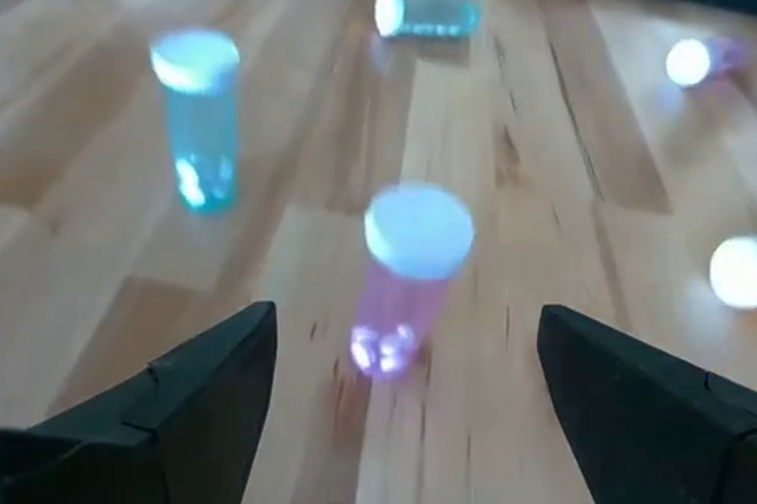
[request] Poking the upright pale green bottle at pixel (198, 118) so it drifts away from the upright pink bottle at pixel (408, 273): left or right side, as the camera sees it?
[reply] Right
[request] To move the view from the upright pink bottle at pixel (408, 273) over to the upright pale green bottle at pixel (198, 118), should the frame pan right or left?
[reply] Left
